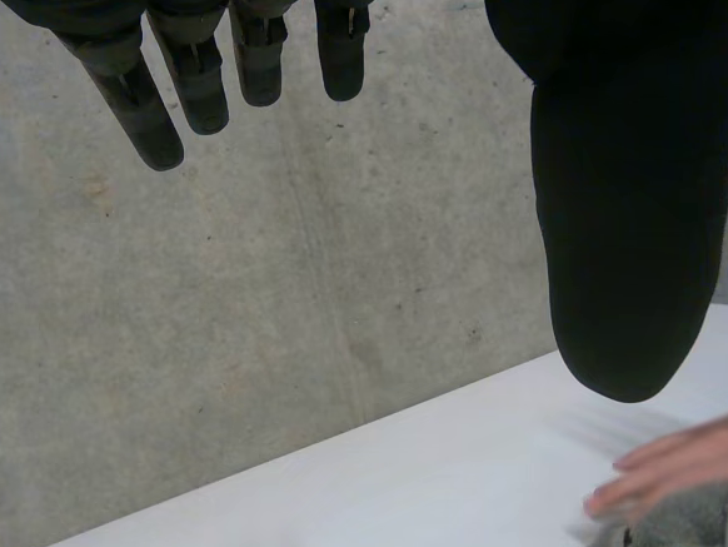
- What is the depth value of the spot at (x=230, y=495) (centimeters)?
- 61.2 cm.
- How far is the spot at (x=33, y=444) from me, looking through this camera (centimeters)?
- 58.4 cm, roughly.
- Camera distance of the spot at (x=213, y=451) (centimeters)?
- The camera is 65.3 cm from the spot at (x=213, y=451).
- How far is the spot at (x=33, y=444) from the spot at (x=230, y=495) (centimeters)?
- About 24.7 cm, straight-line.
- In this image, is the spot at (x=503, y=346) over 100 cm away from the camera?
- No.
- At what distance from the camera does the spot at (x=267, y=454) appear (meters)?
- Around 0.675 m.
